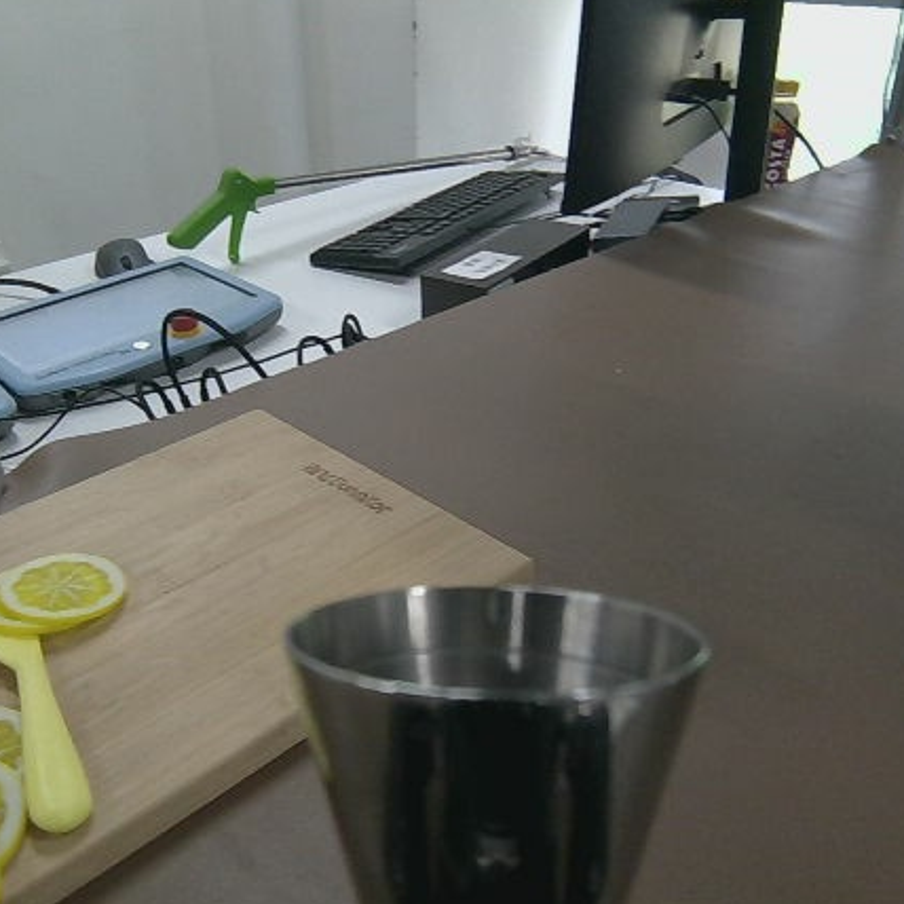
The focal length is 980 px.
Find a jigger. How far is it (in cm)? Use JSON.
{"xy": [493, 727], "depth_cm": 13.9}
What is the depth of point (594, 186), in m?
0.958
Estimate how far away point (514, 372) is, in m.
0.716
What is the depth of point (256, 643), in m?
0.443
